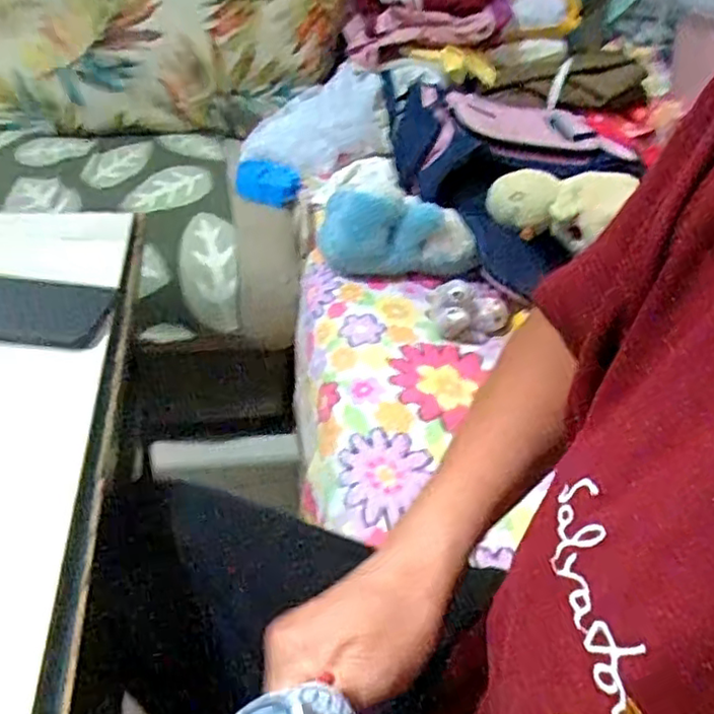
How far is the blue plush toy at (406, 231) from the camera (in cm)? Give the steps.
Edges: (316, 236), (474, 237)
Physical size ≈ 21.5 cm
Apparent size = √((474 - 316)² + (237 - 236)²) = 158 px
Focal length ≈ 660 px
Distance = focal length · physical size / apparent size = 660 · 21.5 / 158 = 89.8 cm
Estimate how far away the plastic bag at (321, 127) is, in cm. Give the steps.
Edges: (235, 178), (384, 100)
Physical size ≈ 30.9 cm
Apparent size = √((384 - 235)² + (178 - 100)²) = 168 px
Distance = focal length · physical size / apparent size = 660 · 30.9 / 168 = 121.4 cm
